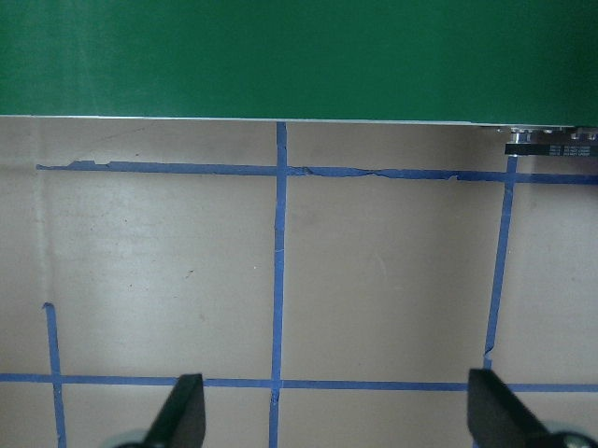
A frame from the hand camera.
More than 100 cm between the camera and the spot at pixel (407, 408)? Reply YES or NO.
NO.
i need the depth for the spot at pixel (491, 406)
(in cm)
12.7 cm.
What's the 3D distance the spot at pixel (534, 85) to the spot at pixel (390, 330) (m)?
0.278 m.
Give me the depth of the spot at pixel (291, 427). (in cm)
49.3 cm.
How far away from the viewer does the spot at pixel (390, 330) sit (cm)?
47.2 cm.
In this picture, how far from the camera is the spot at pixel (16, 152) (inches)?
17.0 in.
